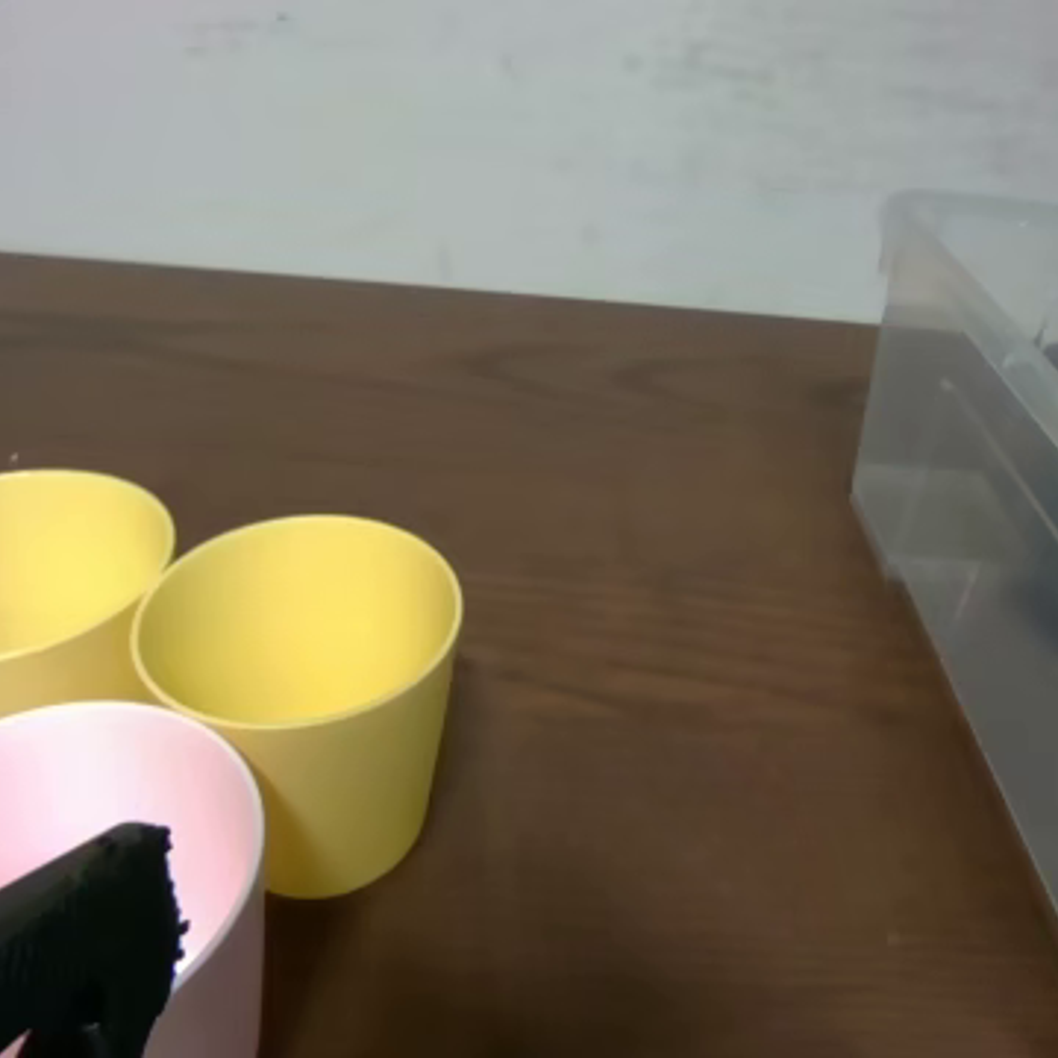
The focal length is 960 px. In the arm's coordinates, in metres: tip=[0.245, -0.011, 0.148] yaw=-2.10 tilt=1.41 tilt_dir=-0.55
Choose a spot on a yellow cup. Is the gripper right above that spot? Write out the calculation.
Yellow cup: pixel (301, 618)
Spot straight below the gripper: below the picture
Offset right in the picture ≈ -0.075 m
Offset up in the picture ≈ 0.151 m
Picture right, in the arm's axes = (cos(yaw), sin(yaw)) = (cos(-2.10), sin(-2.10)) = (-0.505, -0.863)
Picture up, in the arm's axes = (-sin(yaw), cos(yaw)) = (0.863, -0.505)
Move = offset right · picture right + offset up · picture up = -0.075 · (-0.505, -0.863) + 0.151 · (0.863, -0.505) = (0.168, -0.012) m
Target = tip + move = (0.245, -0.011) + (0.168, -0.012) = (0.413, -0.023) m
Distance to move = √(0.168² + (-0.012)²) = 0.168 m
Lined up (within 0.02 m)? 0.168 ≥ 0.02, so no
